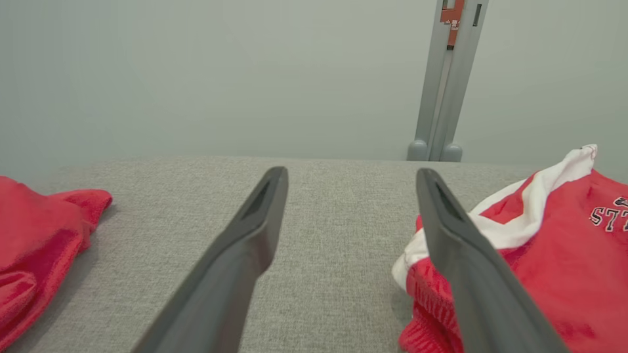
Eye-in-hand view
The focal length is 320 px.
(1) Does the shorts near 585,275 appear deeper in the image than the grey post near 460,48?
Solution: No.
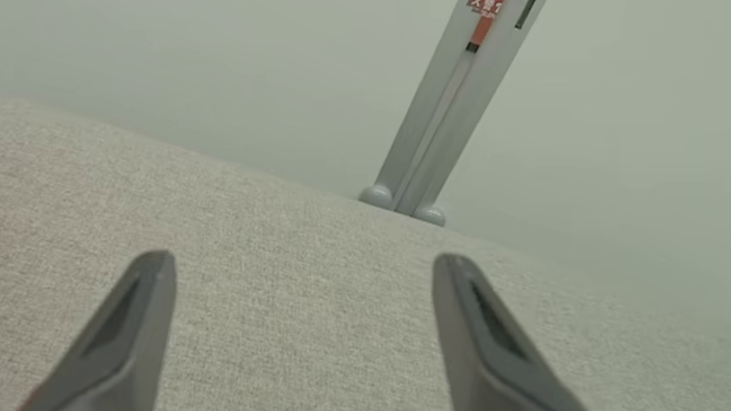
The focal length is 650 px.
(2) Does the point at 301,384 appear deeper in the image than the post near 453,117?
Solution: No.
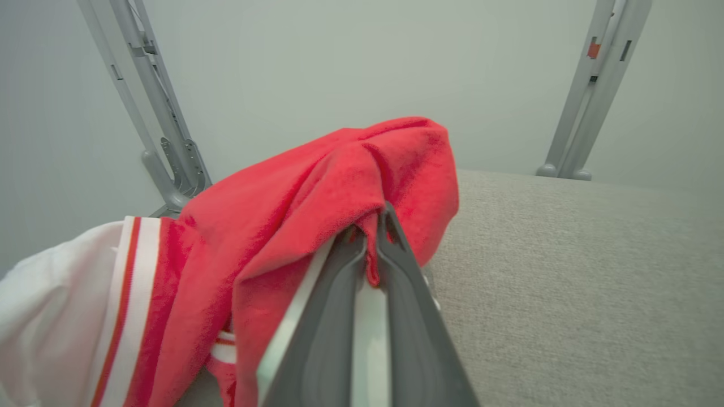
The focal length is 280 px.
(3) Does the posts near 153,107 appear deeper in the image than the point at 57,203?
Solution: Yes.
